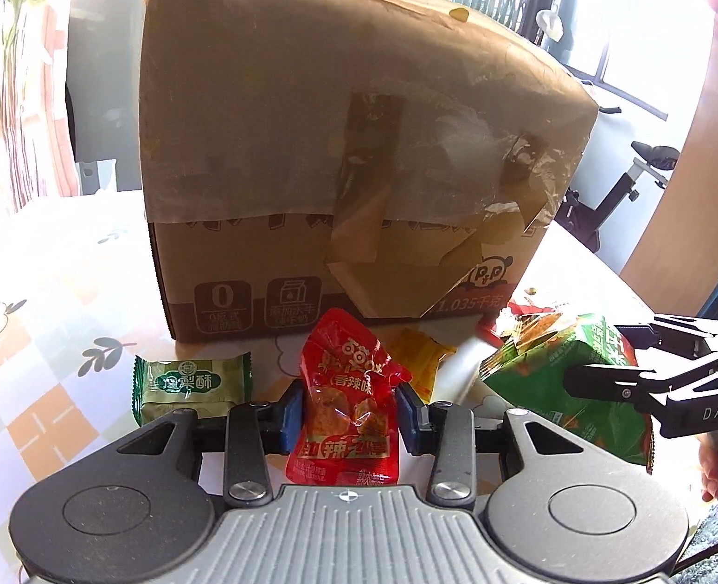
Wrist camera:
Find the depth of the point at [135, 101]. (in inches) 37.8 in
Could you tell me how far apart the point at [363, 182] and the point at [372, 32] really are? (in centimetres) 7.9 cm
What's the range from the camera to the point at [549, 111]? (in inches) 7.0 in
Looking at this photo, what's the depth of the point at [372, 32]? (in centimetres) 12.3 cm
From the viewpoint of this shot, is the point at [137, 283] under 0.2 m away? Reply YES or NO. NO
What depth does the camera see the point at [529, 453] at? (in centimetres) 6.9 cm
